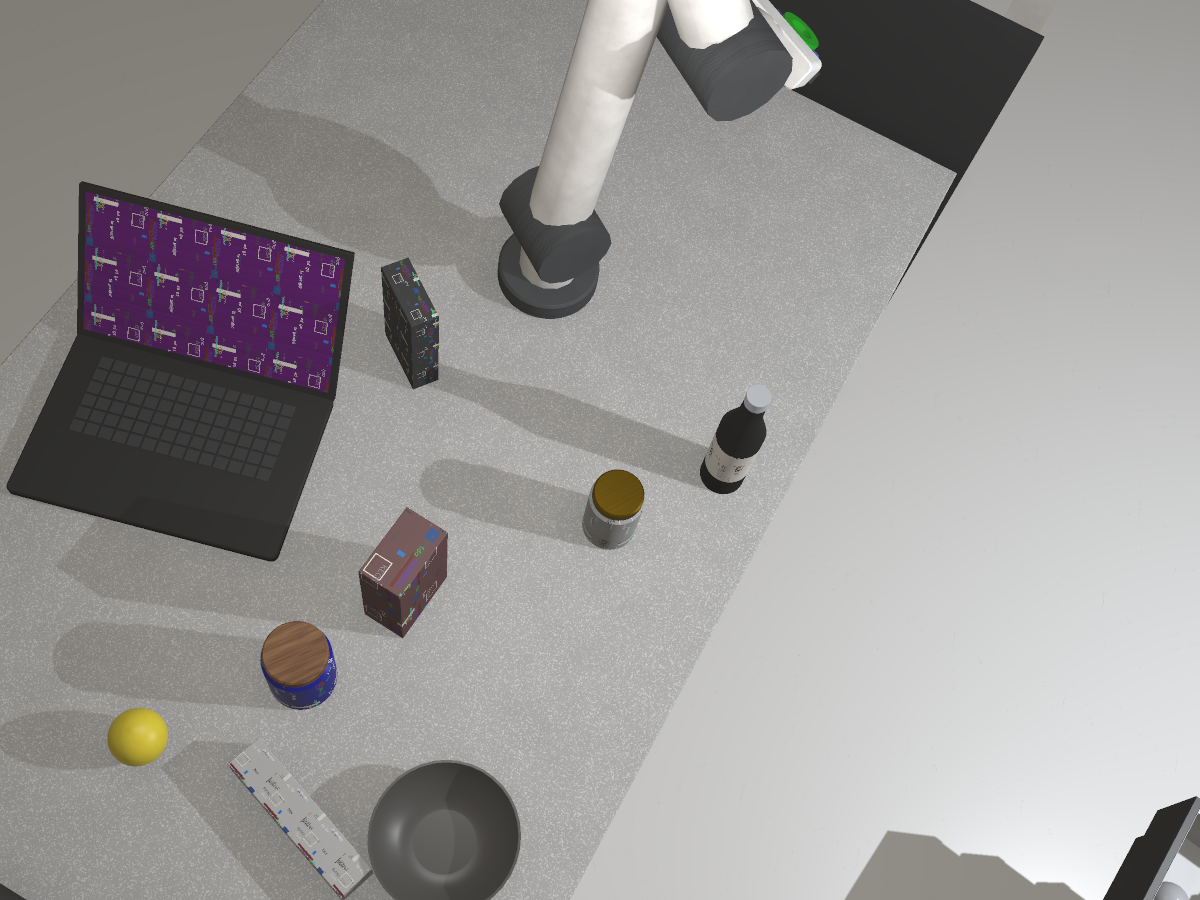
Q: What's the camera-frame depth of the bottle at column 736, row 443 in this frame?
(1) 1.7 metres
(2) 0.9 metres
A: 1
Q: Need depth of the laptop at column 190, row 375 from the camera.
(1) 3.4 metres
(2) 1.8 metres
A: 2
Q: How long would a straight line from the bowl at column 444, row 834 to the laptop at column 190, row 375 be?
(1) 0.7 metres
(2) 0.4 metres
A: 1
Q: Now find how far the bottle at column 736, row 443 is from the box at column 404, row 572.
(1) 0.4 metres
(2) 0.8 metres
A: 1
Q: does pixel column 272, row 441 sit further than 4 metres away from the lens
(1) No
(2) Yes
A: 1
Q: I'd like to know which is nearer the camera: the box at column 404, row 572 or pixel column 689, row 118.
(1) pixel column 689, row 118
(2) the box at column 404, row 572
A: 2
